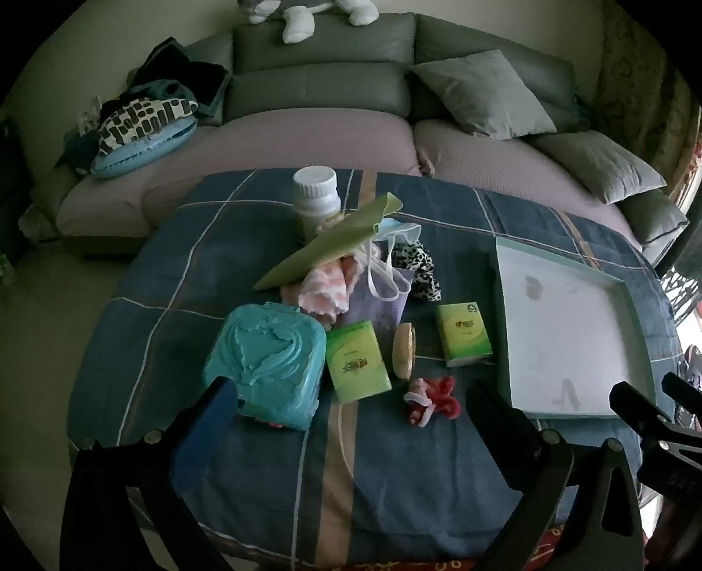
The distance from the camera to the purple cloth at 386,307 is 0.255 m.
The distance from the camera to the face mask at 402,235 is 0.272 m.
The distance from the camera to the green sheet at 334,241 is 0.238 m.
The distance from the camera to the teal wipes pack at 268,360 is 0.168 m.
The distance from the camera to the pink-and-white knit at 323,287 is 0.220 m.
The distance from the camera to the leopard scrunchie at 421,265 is 0.267 m.
